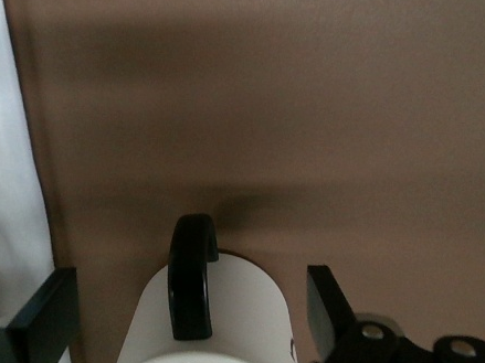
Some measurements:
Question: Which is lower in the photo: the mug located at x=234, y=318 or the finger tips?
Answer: The mug located at x=234, y=318.

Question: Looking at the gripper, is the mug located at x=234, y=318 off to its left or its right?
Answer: Right.

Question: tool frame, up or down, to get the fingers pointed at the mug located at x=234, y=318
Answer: Down.

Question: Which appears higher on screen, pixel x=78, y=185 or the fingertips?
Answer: Pixel x=78, y=185.

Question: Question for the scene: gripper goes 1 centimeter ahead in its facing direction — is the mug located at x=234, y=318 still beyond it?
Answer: Yes.

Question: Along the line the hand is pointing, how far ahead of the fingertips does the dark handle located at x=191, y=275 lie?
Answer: ~0.7 centimeters.

